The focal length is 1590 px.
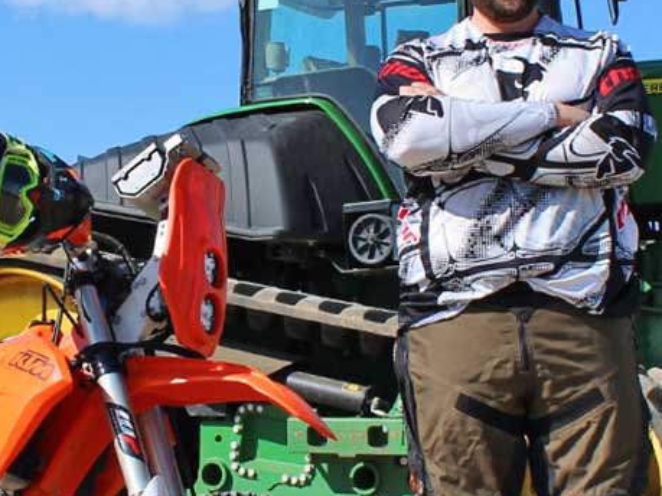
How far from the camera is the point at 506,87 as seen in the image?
3045 millimetres

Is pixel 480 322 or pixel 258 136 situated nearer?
pixel 480 322

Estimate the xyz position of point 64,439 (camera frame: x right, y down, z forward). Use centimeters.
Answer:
(-67, 48, 396)

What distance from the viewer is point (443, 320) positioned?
297cm

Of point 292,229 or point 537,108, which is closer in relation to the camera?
point 537,108

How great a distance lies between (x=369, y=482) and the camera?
19.6ft

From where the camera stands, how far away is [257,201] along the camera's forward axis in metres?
6.29

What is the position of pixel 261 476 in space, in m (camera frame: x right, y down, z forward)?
(-0.27, 0.88, 6.12)

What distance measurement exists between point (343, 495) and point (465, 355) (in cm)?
317

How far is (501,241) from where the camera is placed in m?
2.94

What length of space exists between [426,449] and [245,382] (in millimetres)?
915

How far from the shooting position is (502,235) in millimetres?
2945

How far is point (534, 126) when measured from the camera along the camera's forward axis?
291cm

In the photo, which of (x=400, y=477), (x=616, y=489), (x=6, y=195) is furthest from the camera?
(x=400, y=477)

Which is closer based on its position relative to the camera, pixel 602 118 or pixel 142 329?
pixel 602 118

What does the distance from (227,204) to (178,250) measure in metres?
2.51

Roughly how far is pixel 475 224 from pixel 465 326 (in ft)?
0.63

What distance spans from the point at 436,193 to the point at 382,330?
2.79m

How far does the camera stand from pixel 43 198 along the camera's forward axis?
385cm

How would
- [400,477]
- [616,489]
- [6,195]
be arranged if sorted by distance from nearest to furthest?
1. [616,489]
2. [6,195]
3. [400,477]

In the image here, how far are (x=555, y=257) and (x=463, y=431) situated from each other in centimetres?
36

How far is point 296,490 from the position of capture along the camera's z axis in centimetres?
608

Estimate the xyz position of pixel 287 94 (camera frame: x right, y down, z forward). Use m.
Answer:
(-0.19, -0.67, 6.88)
